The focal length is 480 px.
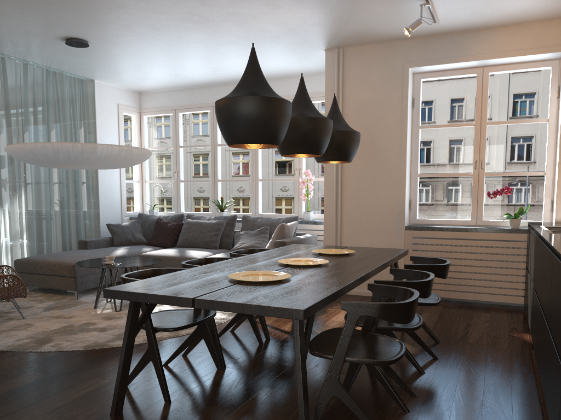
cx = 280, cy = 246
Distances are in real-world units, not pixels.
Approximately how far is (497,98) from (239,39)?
52616 mm

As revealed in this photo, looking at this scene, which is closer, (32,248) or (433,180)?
(32,248)

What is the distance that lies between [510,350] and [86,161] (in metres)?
4.17

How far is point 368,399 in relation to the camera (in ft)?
8.96

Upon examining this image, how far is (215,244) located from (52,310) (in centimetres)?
224

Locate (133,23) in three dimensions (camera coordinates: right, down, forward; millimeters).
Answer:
(-1406, -2139, 4647)

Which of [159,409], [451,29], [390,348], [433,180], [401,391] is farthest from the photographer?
[433,180]

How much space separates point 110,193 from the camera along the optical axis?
7.28 metres

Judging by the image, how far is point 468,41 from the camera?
487 centimetres

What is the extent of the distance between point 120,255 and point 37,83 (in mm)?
2399

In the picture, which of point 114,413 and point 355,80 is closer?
point 114,413

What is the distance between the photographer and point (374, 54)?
17.3 feet

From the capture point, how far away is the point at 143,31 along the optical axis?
16.0 feet

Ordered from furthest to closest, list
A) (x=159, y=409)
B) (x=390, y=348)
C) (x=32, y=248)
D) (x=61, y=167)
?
(x=32, y=248), (x=61, y=167), (x=159, y=409), (x=390, y=348)

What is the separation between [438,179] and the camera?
53.7 m

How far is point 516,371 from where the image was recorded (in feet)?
10.4

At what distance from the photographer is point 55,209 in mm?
6385

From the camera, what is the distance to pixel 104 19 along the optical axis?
14.9 ft

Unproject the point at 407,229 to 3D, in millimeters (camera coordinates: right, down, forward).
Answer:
(1385, -186, 5292)

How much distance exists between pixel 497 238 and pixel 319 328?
216cm

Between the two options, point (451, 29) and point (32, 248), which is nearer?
point (451, 29)

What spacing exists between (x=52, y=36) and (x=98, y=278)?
2620mm

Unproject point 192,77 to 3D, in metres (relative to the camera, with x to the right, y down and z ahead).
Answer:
(-1.24, -2.36, 6.78)
